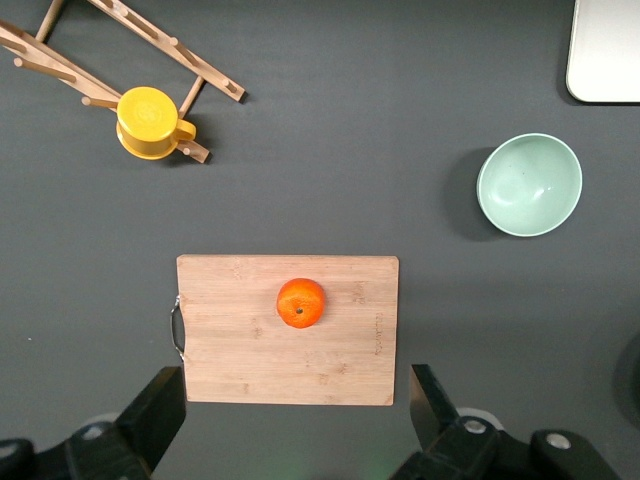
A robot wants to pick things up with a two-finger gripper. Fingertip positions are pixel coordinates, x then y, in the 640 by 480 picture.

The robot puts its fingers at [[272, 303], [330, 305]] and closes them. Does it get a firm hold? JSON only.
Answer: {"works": true}

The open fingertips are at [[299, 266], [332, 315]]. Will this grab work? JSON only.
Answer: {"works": false, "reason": "slips"}

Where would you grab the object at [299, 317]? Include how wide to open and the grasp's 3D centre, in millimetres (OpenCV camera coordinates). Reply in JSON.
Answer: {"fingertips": [[272, 293], [330, 309]], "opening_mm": 88, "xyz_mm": [-32, 83, 568]}

